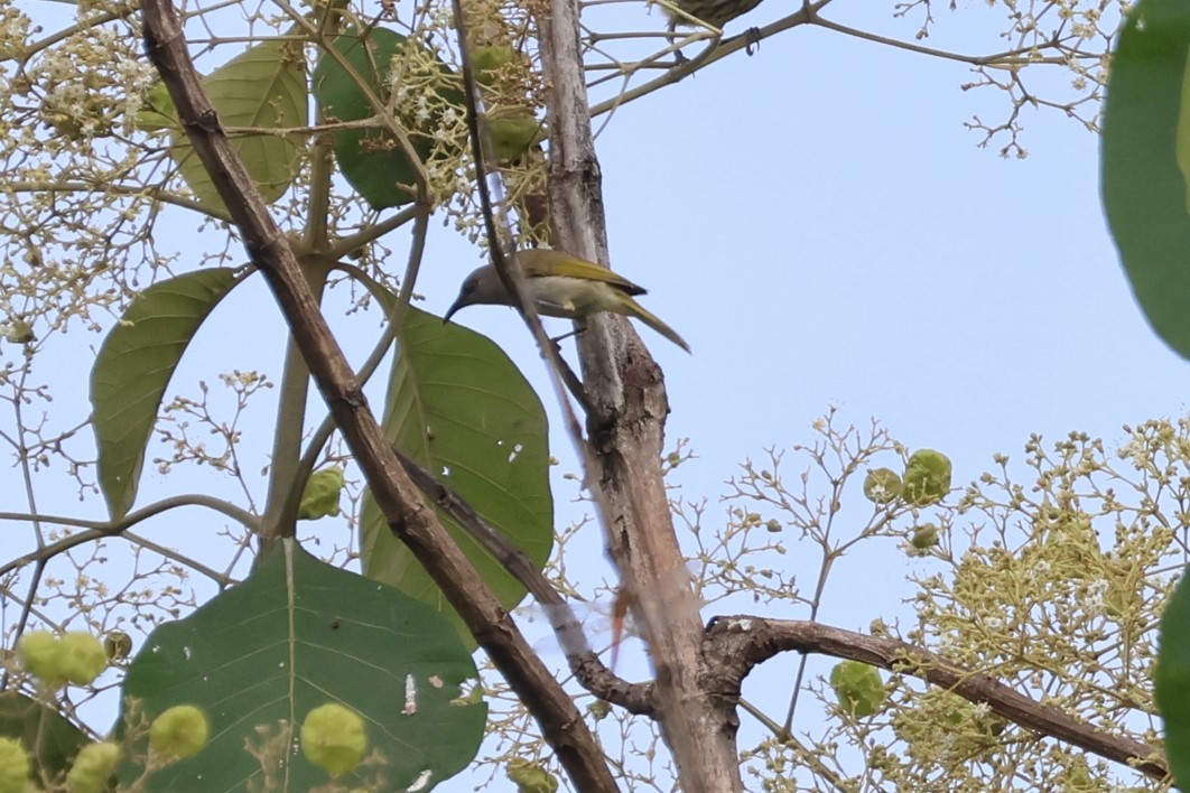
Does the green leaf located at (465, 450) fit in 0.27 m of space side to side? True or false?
True

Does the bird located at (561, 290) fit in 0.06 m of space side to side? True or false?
True

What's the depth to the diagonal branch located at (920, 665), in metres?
~1.11 m

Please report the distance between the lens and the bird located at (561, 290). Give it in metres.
~1.23 m

